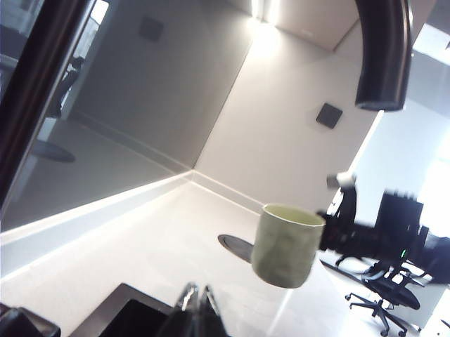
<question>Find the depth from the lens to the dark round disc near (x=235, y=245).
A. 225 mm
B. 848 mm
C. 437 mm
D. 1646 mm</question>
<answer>B</answer>
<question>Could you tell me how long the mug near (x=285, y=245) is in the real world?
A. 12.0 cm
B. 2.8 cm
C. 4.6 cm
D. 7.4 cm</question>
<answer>A</answer>
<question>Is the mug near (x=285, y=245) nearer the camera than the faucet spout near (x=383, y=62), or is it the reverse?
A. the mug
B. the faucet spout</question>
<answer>B</answer>
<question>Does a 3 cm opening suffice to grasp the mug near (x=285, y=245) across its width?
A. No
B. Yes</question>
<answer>A</answer>
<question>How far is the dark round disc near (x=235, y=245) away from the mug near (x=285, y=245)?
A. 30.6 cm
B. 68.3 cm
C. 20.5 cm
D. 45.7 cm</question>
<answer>D</answer>
